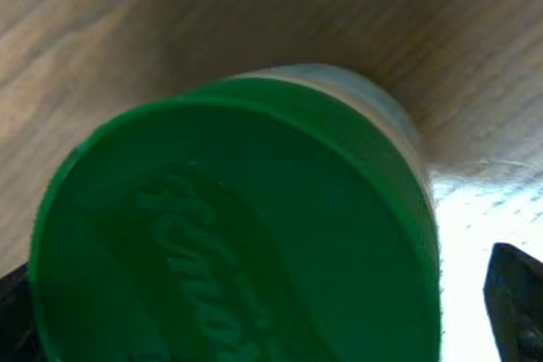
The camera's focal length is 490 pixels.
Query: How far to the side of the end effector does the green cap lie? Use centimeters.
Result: left: 0.4 cm
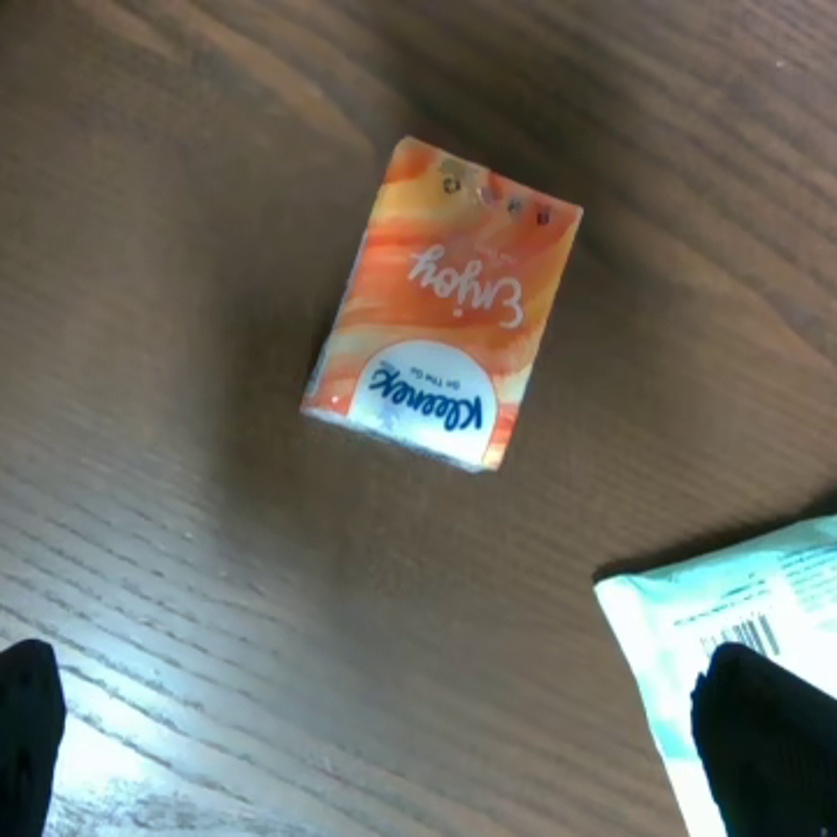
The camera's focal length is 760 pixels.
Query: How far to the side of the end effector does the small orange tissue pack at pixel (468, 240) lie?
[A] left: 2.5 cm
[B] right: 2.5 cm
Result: [B]
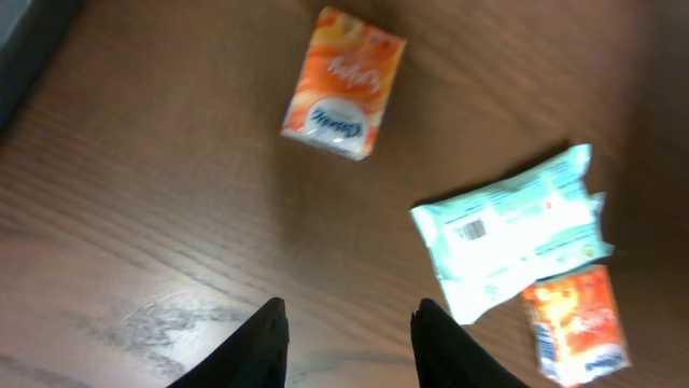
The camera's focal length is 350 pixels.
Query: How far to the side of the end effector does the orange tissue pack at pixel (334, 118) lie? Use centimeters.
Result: left: 0.7 cm
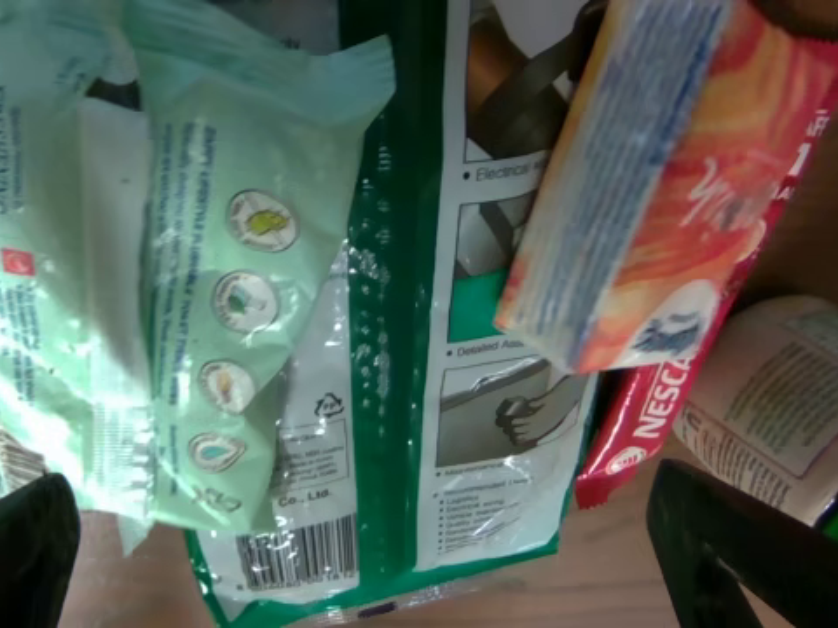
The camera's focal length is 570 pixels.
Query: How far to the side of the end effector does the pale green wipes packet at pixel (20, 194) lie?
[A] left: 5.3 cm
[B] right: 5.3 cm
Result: [A]
